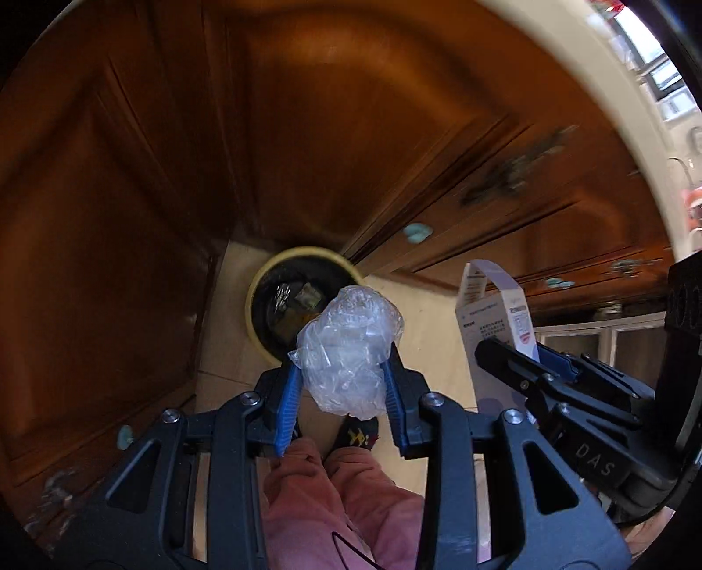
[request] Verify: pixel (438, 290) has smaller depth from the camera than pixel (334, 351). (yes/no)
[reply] No
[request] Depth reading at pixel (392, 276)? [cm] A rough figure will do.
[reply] ~82cm
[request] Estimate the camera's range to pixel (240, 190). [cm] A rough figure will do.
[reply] ~41cm
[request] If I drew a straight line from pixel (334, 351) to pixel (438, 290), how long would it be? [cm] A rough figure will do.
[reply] ~85cm
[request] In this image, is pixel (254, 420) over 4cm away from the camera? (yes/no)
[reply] Yes
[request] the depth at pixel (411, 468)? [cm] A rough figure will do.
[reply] ~78cm
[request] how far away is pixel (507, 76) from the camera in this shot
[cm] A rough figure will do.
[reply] ~12cm
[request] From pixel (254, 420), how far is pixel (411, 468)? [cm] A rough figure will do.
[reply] ~100cm
